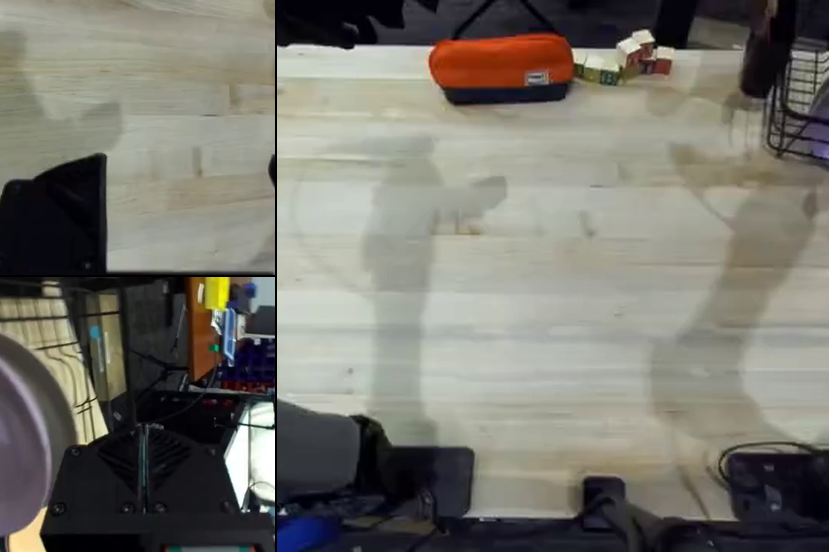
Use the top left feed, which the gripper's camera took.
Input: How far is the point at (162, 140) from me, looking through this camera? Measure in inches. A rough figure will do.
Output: 20 in.
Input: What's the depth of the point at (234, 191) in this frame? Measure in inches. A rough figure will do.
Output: 23 in.
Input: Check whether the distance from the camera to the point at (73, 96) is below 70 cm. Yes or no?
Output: Yes.
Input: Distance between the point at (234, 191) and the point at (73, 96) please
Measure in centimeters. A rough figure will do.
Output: 30 cm.
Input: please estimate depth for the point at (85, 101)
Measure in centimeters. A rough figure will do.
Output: 45 cm.
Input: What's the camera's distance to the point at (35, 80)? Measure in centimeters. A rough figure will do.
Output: 42 cm.
